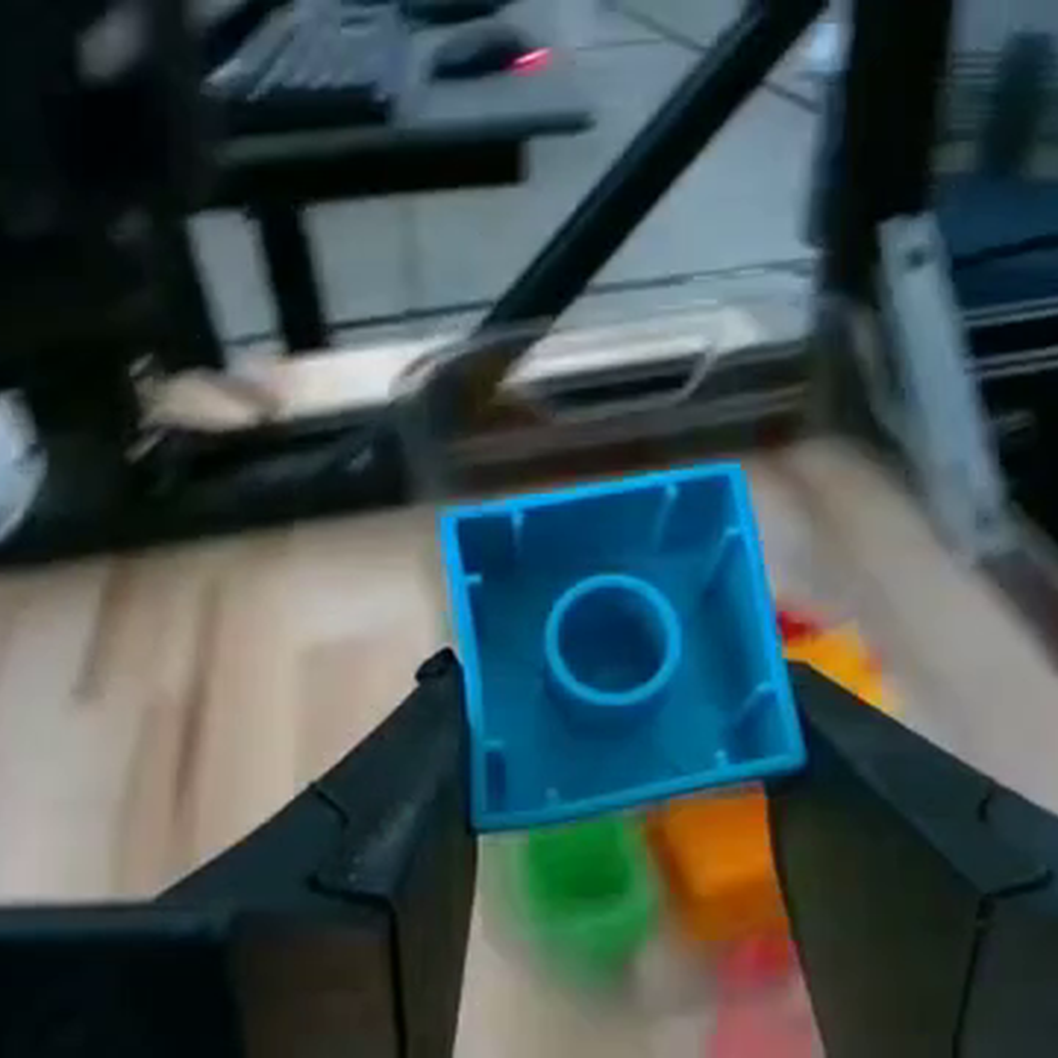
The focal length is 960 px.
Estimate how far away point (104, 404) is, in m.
0.406
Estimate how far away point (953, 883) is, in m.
0.063
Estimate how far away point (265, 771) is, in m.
0.328
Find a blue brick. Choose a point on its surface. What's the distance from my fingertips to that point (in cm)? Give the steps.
Where the fingertips would meet: pixel (626, 704), depth ≈ 11.0 cm
Blue brick: pixel (615, 645), depth ≈ 10.2 cm
Ahead = object depth - fingertip depth = 10.2 - 11.0 = -0.8 cm
Right of the fingertips ≈ -0.2 cm
Down from the fingertips ≈ -0.8 cm
Total distance = √(ahead² + right² + down²) = √((-0.8)² + (-0.2)² + (-0.8)²) = 1.1 cm
